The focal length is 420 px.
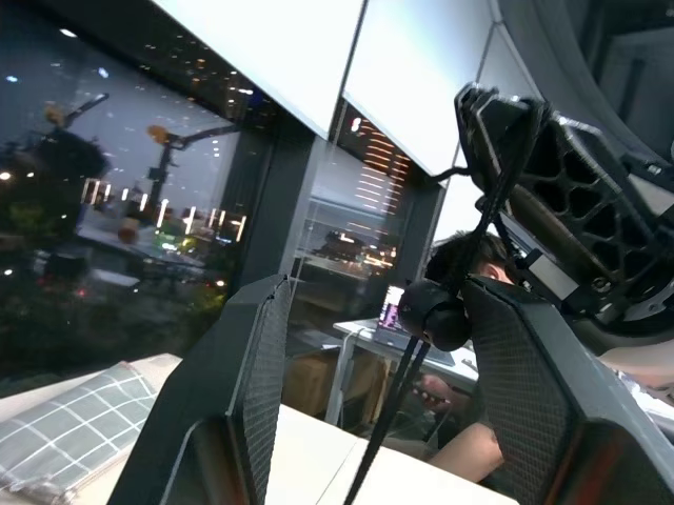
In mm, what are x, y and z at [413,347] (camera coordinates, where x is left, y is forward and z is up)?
(-23, 124, -27)

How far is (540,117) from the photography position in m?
0.097

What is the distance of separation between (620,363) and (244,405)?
5.01 inches

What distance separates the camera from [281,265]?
117.1cm

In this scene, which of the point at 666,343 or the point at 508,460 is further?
the point at 666,343

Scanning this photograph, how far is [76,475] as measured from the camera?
411 mm

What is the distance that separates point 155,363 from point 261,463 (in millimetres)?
786

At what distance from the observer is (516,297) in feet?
0.270

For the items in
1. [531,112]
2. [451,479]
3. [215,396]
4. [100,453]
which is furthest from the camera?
[451,479]

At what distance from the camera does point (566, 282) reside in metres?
0.129

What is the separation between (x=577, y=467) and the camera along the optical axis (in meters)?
0.063

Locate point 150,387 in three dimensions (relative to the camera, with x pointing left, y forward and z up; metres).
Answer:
(0.258, 0.574, -0.183)

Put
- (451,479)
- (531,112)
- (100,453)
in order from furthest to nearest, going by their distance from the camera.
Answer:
(451,479) → (100,453) → (531,112)

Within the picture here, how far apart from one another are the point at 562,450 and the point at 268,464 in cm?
4.9

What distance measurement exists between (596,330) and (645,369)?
21 millimetres

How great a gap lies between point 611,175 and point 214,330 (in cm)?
10.4

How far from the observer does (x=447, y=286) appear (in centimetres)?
11.1

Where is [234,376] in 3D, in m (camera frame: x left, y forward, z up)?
(0.016, 0.064, -0.019)

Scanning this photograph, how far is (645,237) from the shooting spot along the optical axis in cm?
10.9

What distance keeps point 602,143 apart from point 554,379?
0.076 meters

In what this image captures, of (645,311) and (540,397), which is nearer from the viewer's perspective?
(540,397)

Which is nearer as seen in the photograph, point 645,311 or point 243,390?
point 243,390

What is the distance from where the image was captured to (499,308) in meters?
0.085
